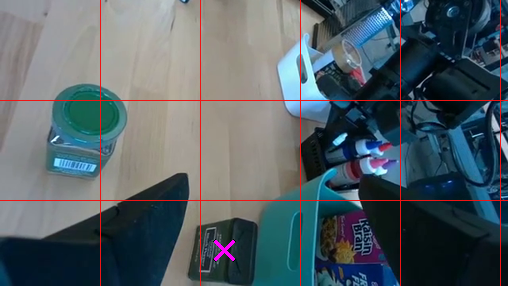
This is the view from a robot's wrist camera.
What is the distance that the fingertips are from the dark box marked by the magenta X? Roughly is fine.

around 16 cm

